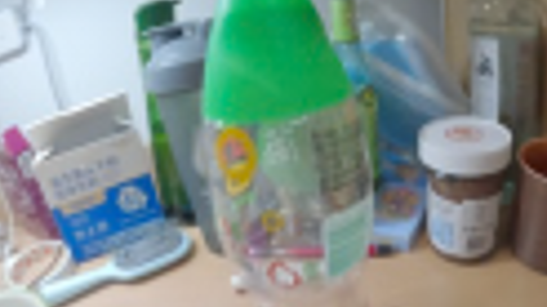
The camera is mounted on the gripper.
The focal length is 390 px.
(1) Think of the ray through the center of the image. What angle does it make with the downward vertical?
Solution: 68°
